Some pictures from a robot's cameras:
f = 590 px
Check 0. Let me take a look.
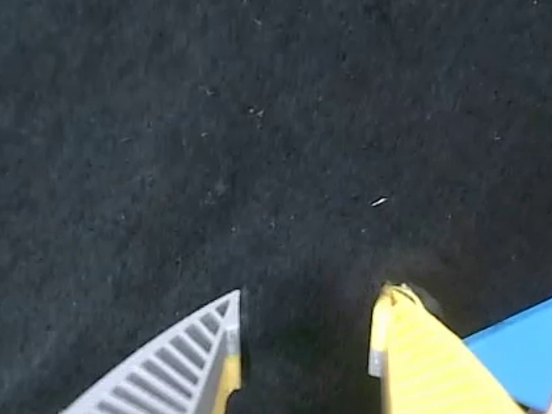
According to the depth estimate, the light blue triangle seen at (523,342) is 156 millimeters from the camera.
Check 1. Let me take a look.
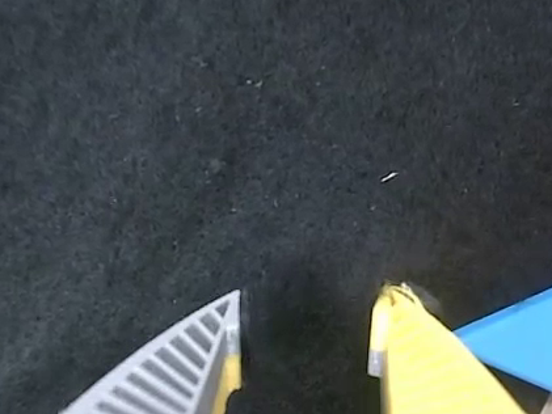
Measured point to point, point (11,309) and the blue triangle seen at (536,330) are 126 millimeters apart.
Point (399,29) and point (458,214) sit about 49 millimeters from each other.
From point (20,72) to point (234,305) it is 76 millimeters.
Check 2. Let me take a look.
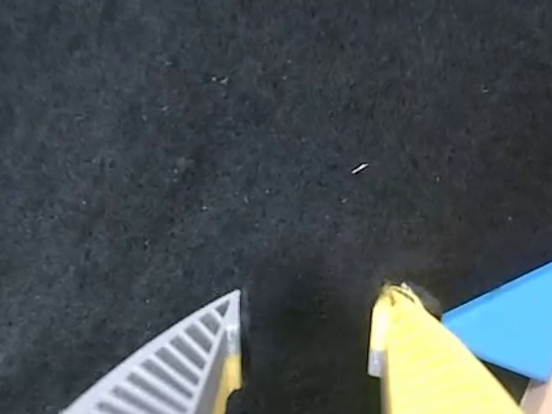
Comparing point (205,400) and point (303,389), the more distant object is point (303,389).
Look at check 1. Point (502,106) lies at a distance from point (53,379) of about 129 millimeters.
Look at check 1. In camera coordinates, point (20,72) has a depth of 143 millimeters.
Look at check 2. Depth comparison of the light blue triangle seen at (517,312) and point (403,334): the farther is the light blue triangle seen at (517,312).
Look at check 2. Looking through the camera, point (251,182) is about 147 millimeters away.
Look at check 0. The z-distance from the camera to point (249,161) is 158 millimeters.
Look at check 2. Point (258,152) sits 147 millimeters from the camera.
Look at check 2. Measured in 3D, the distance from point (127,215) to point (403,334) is 70 millimeters.
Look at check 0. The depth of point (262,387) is 153 millimeters.
